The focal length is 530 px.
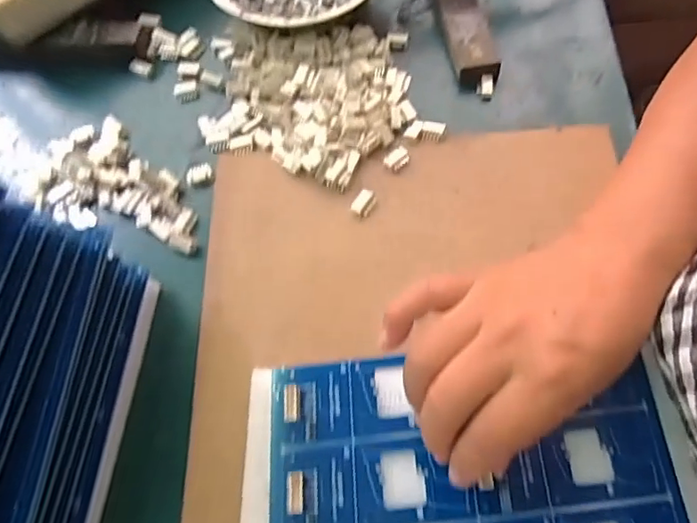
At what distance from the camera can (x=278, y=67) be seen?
0.372 metres

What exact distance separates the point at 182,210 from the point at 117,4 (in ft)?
0.605

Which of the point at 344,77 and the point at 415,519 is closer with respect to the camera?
the point at 415,519

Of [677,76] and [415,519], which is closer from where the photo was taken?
[415,519]

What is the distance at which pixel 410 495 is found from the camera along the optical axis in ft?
0.826

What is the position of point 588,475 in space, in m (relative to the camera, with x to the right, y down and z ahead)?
(0.115, 0.102, 0.241)

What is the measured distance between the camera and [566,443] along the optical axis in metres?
0.250

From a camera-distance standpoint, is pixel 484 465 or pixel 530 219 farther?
pixel 530 219

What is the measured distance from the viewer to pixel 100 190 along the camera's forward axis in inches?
14.11

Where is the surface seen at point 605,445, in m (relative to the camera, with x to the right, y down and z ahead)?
(0.126, 0.090, 0.245)

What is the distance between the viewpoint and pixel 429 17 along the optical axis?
15.82 inches

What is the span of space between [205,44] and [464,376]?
1.062 feet

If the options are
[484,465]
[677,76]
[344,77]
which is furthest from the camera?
[344,77]

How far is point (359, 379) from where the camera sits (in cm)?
27.9

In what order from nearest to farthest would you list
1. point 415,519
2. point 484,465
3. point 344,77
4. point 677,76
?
point 484,465 < point 415,519 < point 677,76 < point 344,77

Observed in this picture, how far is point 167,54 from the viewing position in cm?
41.0

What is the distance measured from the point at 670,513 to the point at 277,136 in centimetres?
31.0

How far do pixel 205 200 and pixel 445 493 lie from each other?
23.0cm

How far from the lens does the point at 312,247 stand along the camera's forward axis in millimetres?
332

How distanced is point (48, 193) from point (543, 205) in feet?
1.017

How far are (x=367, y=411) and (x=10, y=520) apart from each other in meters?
0.151

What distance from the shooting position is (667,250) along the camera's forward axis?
232 mm

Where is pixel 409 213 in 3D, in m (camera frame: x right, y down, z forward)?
(0.041, -0.031, 0.332)
